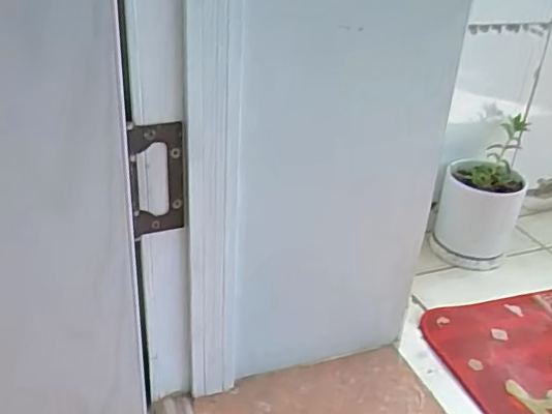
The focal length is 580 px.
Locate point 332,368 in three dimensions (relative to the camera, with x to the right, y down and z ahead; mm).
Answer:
(64, 185, 660)

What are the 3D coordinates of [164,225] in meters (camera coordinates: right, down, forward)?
(-0.098, 0.016, 0.510)

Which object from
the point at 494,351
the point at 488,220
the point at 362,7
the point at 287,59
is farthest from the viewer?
the point at 488,220

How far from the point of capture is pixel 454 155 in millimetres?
974

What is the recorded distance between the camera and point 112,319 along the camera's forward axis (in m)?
0.469

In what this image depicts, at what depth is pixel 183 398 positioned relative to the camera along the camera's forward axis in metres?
0.610

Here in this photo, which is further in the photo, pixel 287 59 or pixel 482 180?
pixel 482 180

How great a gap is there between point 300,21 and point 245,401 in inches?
15.39

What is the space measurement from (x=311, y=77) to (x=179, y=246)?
0.208 meters

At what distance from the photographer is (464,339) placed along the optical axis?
782 millimetres

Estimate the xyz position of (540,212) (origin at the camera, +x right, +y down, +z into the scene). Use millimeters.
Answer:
(504, 11, 1101)

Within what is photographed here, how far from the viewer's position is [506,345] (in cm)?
78.0

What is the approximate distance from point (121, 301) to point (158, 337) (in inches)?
4.54

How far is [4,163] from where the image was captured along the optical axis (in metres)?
0.414

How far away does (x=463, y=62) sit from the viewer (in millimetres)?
933

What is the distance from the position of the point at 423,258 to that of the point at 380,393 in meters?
0.358

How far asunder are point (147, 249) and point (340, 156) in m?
0.248

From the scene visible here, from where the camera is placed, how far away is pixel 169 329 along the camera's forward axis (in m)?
0.569

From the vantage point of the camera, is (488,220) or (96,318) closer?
(96,318)

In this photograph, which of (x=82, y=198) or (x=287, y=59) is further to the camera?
(x=287, y=59)

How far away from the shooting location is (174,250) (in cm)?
52.7

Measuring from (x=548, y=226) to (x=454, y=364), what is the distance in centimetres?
46.6

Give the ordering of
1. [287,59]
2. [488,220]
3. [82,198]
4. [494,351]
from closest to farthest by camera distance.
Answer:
[82,198]
[287,59]
[494,351]
[488,220]
